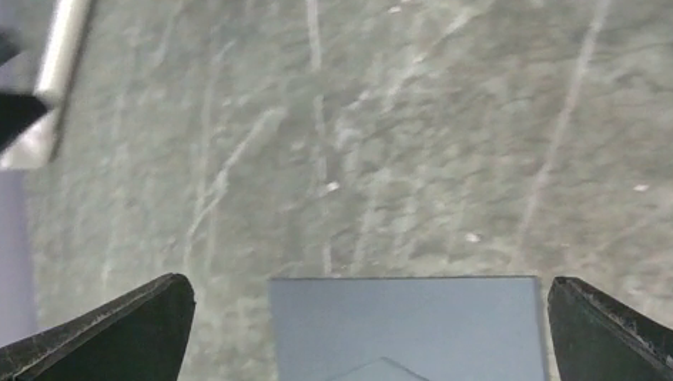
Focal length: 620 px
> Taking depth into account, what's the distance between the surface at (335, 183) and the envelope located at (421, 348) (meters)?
0.123m
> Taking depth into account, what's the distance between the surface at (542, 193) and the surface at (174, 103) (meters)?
0.342m
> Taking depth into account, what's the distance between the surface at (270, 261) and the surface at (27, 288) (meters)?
0.464m
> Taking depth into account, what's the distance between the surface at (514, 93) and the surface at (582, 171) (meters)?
0.057m
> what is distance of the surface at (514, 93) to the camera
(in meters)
0.326m
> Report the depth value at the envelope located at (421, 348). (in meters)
0.378m
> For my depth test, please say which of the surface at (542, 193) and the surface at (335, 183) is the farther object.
The surface at (335, 183)
